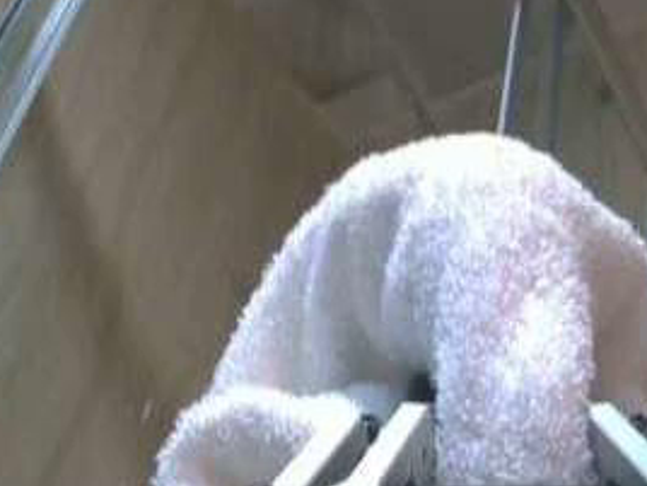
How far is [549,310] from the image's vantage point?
188 millimetres

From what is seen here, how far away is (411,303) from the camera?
20.9cm

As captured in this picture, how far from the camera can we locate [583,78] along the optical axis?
42.80 inches

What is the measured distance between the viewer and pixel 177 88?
156.5 centimetres

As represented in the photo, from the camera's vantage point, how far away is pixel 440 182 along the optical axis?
0.684 feet

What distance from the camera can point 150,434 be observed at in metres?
1.327

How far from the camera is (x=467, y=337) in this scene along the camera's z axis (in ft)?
0.608

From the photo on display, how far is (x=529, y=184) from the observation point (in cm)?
20.2

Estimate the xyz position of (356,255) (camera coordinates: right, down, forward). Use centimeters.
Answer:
(1.0, 0.2, 22.6)

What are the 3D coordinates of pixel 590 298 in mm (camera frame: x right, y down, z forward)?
(70, 11, 201)

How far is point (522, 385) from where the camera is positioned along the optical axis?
17.6 cm

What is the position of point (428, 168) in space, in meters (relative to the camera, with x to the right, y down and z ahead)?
(0.029, -0.015, 0.213)
